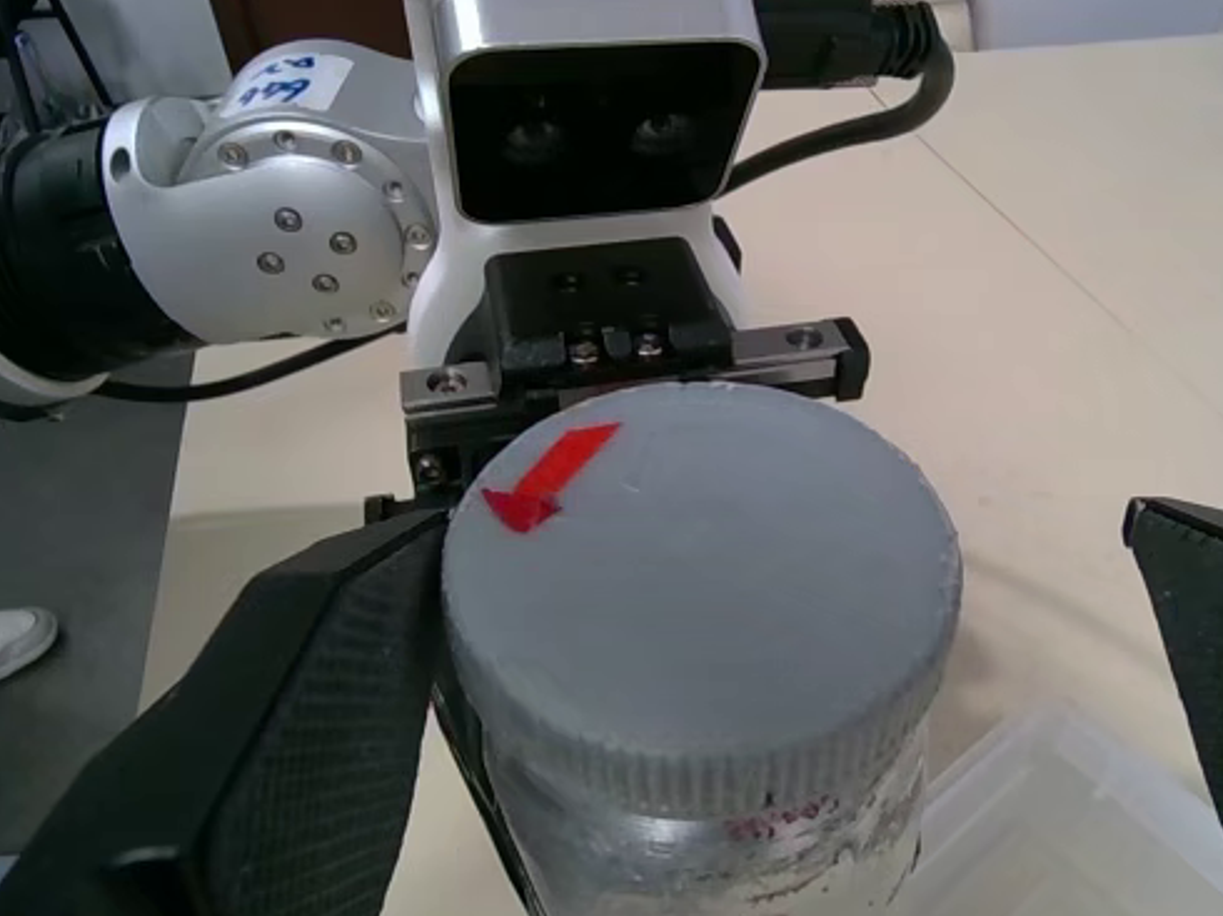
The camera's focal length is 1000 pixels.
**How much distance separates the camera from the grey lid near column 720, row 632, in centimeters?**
7.8 cm

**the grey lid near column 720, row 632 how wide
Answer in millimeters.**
42 mm

